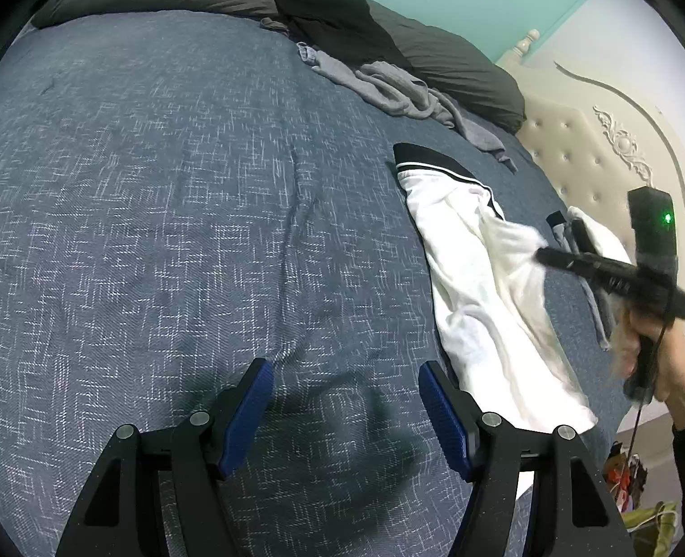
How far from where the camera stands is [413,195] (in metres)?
0.281

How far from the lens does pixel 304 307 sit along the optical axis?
187 millimetres

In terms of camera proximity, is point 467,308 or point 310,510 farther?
point 467,308

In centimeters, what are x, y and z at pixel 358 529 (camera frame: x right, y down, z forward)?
(0.9, 15.2, 12.2)

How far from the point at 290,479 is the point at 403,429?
8.7 cm

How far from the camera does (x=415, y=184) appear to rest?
28.3 centimetres

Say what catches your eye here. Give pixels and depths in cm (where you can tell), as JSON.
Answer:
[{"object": "blue bedspread", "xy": [163, 206], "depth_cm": 16.6}, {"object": "cream tufted headboard", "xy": [591, 130]}]

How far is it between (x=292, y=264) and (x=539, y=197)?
2.664 feet

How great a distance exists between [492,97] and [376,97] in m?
0.672

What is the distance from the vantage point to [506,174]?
0.615 metres

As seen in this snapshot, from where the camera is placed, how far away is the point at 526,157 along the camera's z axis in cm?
82.1

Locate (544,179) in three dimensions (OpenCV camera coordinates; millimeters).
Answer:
(725, -368, 788)

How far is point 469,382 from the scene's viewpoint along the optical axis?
0.649 feet

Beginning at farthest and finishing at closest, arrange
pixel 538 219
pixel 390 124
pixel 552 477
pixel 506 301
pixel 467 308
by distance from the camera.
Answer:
pixel 538 219, pixel 390 124, pixel 506 301, pixel 467 308, pixel 552 477

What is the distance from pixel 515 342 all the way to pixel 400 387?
129 mm

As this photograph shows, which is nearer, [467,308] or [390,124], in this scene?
[467,308]

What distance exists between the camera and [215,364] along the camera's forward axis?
0.469 ft

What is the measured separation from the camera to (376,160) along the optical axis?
31.2cm
